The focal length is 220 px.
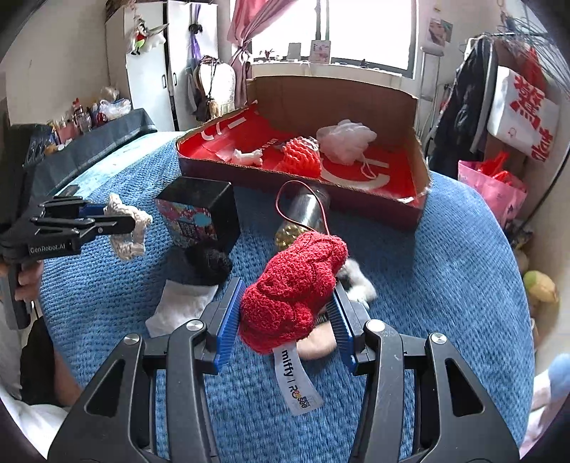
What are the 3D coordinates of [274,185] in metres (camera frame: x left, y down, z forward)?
(0.011, -0.052, 0.266)

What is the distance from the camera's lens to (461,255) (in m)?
0.206

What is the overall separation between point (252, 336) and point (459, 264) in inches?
9.74

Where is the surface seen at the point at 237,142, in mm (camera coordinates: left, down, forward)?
(89, -167, 403)

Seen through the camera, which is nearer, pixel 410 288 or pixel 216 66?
pixel 410 288

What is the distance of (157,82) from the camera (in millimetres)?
1268

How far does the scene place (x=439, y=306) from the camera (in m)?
0.160

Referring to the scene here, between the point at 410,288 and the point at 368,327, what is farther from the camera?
the point at 410,288

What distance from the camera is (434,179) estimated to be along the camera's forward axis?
1.131ft

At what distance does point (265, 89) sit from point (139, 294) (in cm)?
46.9

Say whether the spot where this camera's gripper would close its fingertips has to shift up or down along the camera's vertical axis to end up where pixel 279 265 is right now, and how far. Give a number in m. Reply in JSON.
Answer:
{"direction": "up", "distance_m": 0.018}

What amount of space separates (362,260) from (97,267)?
0.991 feet

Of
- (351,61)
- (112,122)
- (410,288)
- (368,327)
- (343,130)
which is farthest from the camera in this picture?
(351,61)

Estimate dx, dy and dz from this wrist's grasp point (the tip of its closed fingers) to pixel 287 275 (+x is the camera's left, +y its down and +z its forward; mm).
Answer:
(-1, -15, -31)

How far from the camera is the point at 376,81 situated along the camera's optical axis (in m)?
1.362

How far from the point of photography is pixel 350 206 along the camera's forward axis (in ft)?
0.796

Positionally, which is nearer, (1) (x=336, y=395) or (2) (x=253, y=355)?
(1) (x=336, y=395)

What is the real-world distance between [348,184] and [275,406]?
28.3 cm

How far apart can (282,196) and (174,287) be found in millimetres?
167

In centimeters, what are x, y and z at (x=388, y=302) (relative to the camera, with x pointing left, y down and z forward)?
(-9.4, 6.6, 17.1)

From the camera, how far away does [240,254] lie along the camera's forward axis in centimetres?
21.5

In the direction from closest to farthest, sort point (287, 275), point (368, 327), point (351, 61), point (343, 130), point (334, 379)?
1. point (368, 327)
2. point (287, 275)
3. point (334, 379)
4. point (343, 130)
5. point (351, 61)

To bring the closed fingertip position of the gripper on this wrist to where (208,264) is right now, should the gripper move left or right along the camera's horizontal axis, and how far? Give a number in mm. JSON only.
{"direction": "left", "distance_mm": 63}

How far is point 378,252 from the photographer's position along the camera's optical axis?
0.703 feet

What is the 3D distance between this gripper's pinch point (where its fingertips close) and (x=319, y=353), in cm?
5.6

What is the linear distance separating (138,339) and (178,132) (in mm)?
658

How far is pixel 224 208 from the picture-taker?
0.624ft
